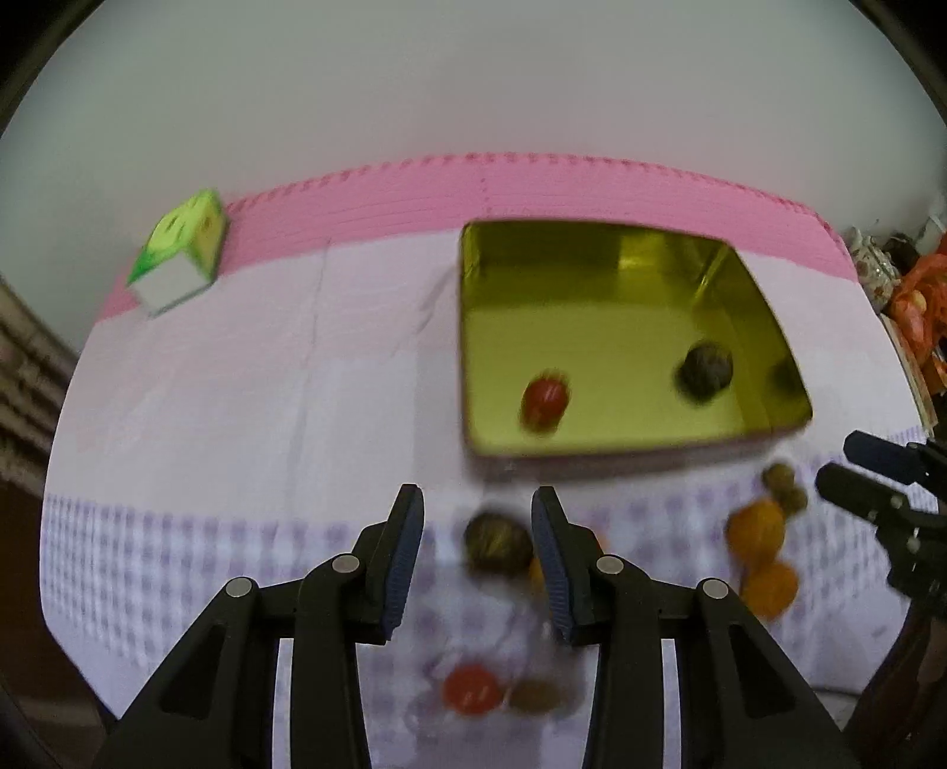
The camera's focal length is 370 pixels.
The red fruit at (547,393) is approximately 2.6 centimetres in width.
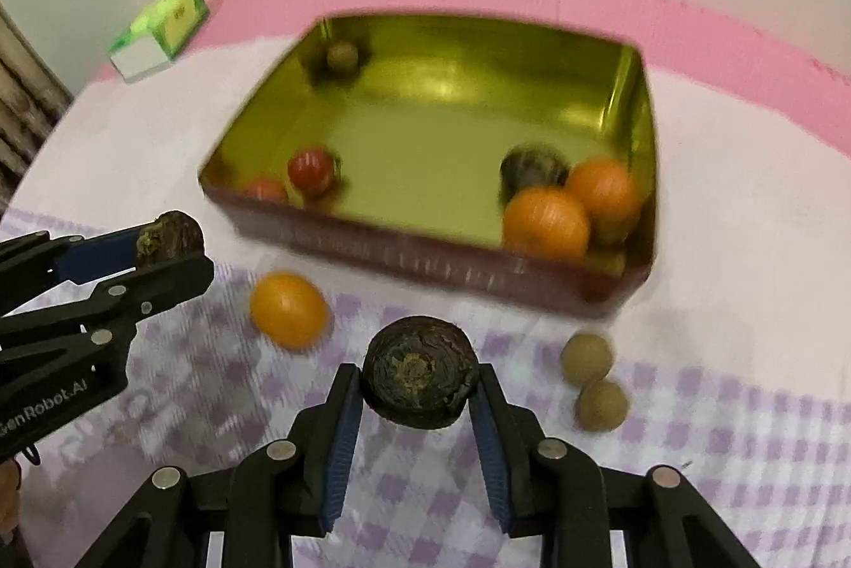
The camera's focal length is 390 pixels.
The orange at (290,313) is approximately 4.1 centimetres in width.
